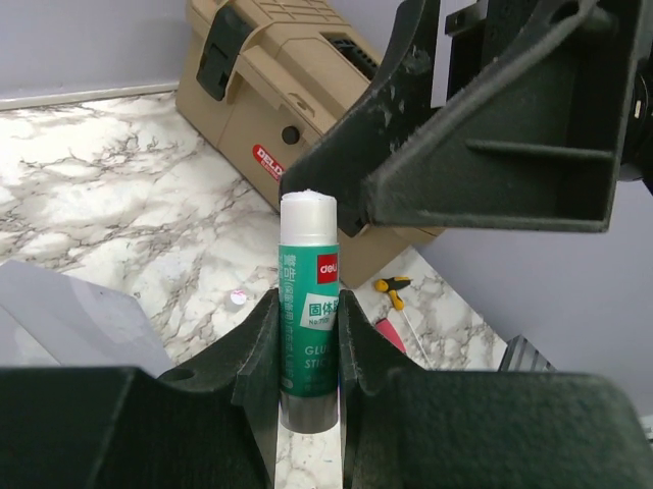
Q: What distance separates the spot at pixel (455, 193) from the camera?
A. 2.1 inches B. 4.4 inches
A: B
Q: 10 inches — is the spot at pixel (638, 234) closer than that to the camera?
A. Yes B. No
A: B
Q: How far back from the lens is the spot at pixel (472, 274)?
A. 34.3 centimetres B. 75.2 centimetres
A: B
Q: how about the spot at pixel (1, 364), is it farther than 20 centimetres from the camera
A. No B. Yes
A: B
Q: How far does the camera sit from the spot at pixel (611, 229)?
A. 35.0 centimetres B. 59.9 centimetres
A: B
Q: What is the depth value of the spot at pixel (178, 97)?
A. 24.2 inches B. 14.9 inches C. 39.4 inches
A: A
